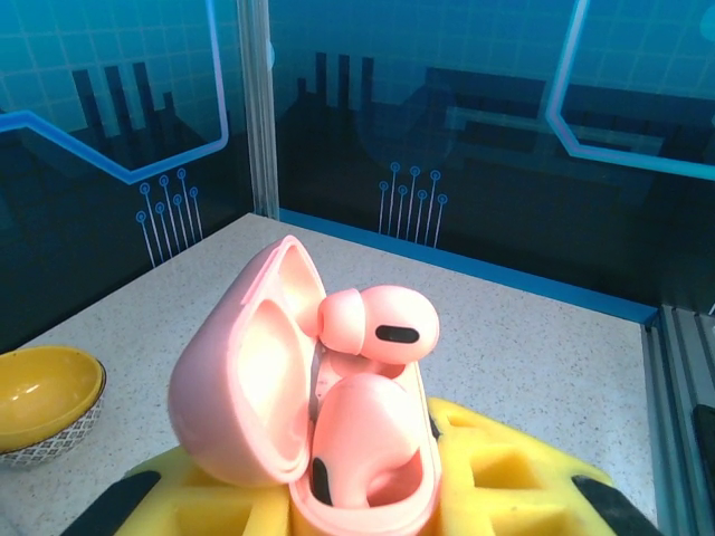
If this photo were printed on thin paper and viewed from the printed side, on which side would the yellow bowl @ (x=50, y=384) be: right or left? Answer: Left
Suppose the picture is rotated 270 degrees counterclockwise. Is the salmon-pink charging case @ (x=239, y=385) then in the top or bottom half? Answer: Top
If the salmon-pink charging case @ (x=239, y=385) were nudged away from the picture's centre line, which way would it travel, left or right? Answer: Left
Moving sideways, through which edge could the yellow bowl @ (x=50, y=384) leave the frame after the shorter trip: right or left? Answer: Left
